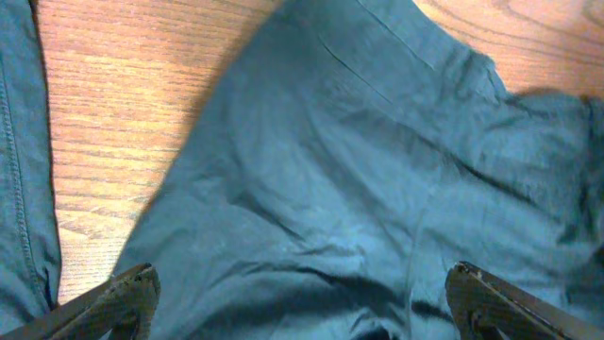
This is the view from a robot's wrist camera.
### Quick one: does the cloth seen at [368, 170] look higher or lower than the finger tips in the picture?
In the picture, the cloth seen at [368, 170] appears higher than the finger tips.

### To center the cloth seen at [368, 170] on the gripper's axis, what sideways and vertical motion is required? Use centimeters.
You'd move 6.2 cm right and 5.9 cm down.

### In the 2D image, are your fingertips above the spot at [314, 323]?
Yes.

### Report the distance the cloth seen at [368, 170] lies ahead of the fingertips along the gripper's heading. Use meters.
0.198 m ahead.

